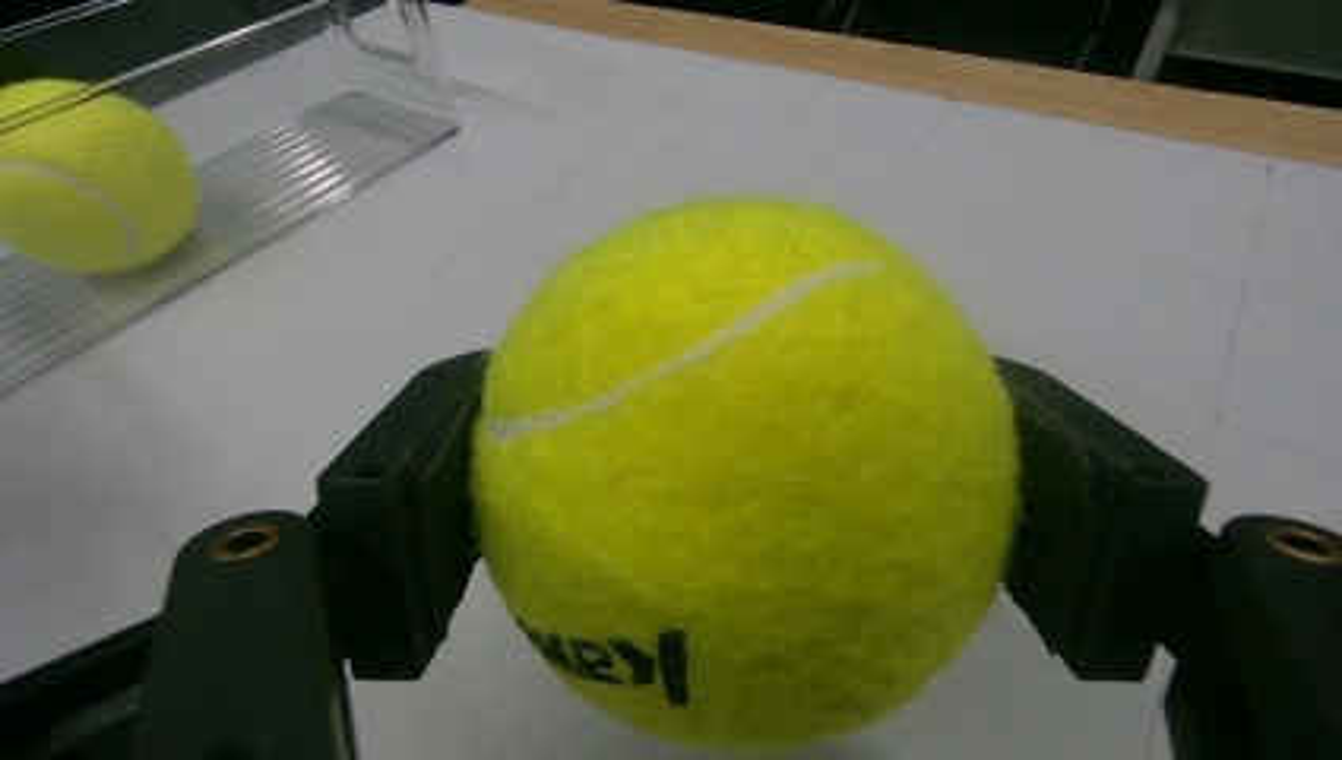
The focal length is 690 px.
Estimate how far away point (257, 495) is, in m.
0.186
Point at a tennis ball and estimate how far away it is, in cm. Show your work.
Location: (99, 197)
Opposite edges: (99, 96), (99, 270)
Apparent span = 270 − 96 = 174 px
Actual span ≈ 5.6 cm
Depth = focal length × actual span ÷ apparent span = 690 × 5.6 ÷ 174 = 22.2 cm
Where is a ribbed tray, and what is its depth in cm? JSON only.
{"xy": [305, 166], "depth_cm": 27.6}
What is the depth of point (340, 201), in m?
0.292
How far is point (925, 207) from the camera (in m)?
0.255
